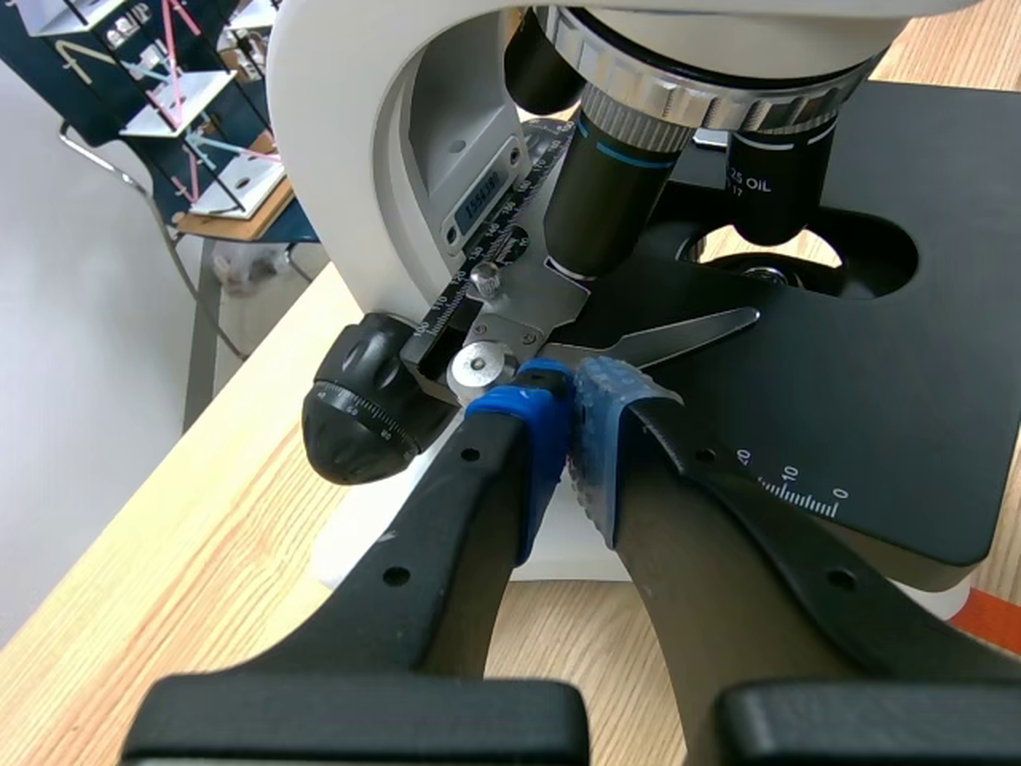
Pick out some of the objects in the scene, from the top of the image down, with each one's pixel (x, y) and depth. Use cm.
blue chair: [96, 99]; 96.6 cm
white microscope: [702, 192]; 17.9 cm

